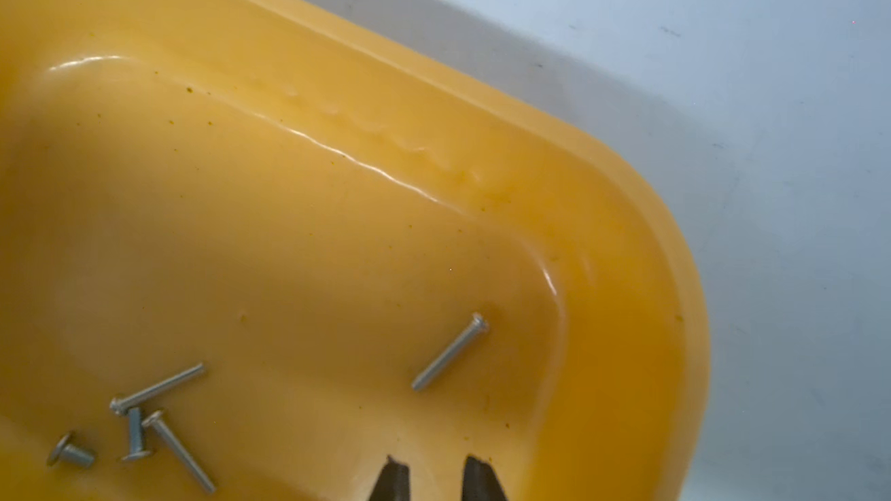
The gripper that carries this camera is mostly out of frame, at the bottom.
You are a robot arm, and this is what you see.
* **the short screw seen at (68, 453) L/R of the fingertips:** Left.
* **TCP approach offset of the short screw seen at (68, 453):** 0.04 metres.
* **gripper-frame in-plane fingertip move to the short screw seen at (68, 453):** Left by 0.12 metres, then down by 0.05 metres.
